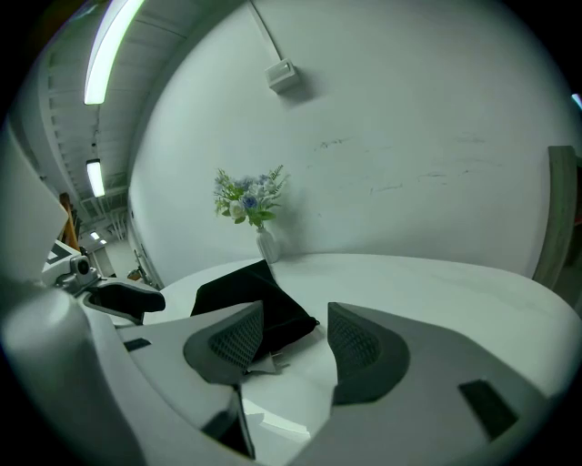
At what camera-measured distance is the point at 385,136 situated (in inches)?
10.83

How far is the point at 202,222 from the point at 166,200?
1.580 feet

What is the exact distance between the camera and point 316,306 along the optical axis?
246 millimetres

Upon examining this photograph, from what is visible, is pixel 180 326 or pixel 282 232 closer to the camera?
pixel 180 326

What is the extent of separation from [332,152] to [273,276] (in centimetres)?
40.0

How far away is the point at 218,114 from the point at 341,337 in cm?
75.4

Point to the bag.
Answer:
[254, 297]

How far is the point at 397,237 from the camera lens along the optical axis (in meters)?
0.347

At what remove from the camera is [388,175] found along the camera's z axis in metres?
0.307

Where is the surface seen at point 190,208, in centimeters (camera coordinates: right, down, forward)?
(-58.4, -14.8, 67.6)

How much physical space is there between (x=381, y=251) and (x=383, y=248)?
0.013 m

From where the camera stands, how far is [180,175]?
629 millimetres

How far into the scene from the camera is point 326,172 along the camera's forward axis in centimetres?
37.2

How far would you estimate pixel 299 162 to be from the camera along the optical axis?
1.276 ft

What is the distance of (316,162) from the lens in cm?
37.2

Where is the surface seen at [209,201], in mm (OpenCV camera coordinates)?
(-399, -160, 595)

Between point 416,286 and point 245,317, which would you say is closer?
point 245,317

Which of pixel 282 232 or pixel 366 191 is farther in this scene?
pixel 282 232
